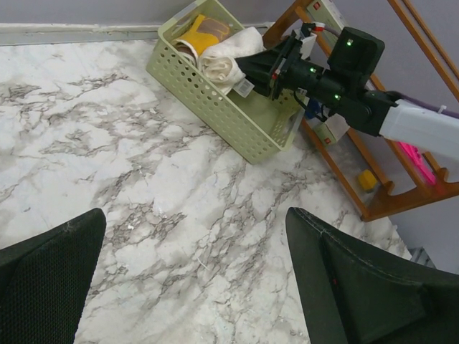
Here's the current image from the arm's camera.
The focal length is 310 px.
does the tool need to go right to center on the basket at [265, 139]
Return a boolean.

True

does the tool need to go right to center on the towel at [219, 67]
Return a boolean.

True

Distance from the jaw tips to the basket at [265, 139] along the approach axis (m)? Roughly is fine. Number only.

0.31

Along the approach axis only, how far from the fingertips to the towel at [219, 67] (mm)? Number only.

413

